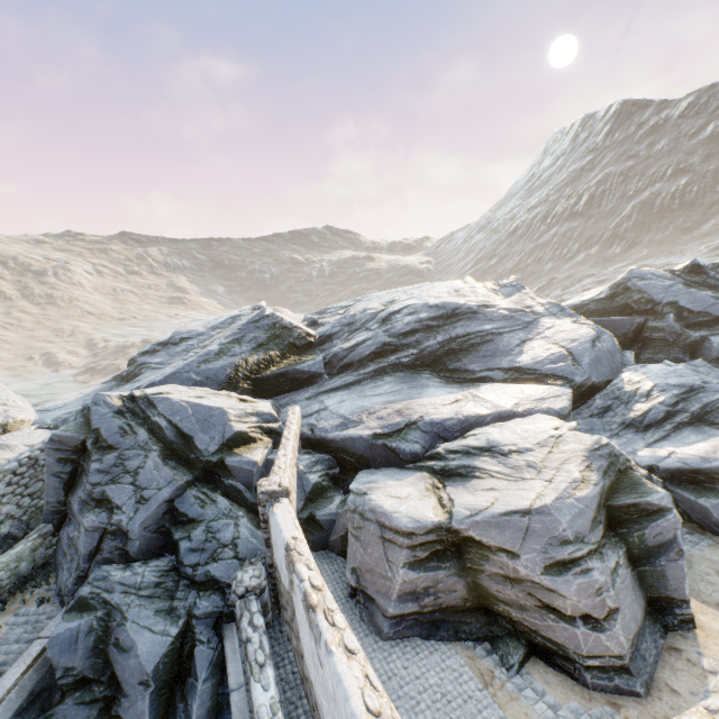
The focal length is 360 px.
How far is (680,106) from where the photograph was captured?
79.8 metres

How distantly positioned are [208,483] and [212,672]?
4275mm

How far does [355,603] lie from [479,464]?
4.51m

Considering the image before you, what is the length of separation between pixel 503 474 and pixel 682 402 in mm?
8940

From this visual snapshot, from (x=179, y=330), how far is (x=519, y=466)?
59.8 ft

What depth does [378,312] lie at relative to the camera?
19719 millimetres

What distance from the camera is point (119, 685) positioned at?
7.91m

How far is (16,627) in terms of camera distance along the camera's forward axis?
873cm

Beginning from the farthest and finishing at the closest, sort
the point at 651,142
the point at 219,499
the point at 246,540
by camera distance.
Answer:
the point at 651,142 → the point at 219,499 → the point at 246,540

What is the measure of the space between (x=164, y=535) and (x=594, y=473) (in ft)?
34.8

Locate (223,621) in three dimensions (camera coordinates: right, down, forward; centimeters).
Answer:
(-320, 615, 842)

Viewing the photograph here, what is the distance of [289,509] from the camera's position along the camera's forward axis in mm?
7535

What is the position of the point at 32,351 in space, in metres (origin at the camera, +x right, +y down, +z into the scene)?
(-68.89, -1.77, 75.62)

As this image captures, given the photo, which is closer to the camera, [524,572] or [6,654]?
[524,572]

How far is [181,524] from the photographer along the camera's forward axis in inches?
374

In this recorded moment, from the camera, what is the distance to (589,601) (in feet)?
20.8

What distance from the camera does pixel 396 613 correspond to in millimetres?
7719

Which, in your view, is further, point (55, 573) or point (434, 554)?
point (55, 573)

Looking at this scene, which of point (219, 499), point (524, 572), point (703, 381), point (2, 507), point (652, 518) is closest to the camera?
point (524, 572)

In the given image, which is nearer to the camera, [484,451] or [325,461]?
[484,451]

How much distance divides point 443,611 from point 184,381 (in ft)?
38.7

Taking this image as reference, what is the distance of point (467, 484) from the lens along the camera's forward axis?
29.5 ft

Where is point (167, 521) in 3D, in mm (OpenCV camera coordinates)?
(-5012, 4248, 9406)
